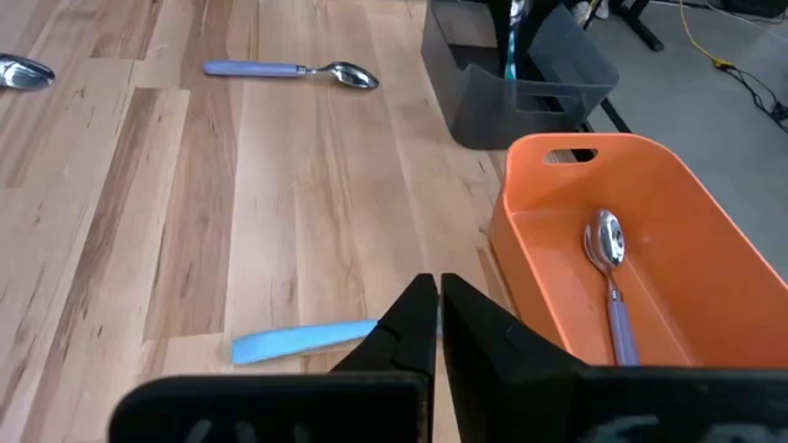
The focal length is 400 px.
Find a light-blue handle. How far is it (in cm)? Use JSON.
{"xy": [237, 68], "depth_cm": 37.3}
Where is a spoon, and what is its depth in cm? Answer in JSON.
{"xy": [351, 74], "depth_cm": 39.7}
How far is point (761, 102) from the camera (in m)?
2.438
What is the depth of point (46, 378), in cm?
20.6
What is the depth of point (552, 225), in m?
0.334
